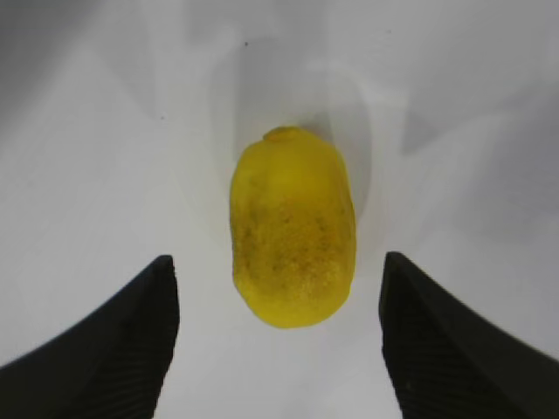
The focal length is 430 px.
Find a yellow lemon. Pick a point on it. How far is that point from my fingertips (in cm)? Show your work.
Where the fingertips would meet: pixel (277, 283), depth ≈ 12.1 cm
Yellow lemon: pixel (293, 227), depth ≈ 12.5 cm
Ahead = object depth − fingertip depth = 12.5 − 12.1 = 0.4 cm
Right of the fingertips ≈ 0.5 cm
Down from the fingertips ≈ -1.6 cm
Total distance = √(ahead² + right² + down²) = √(0.4² + 0.5² + (-1.6)²) = 1.7 cm
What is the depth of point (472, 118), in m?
0.159
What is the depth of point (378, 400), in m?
0.186
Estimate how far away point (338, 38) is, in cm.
15.2
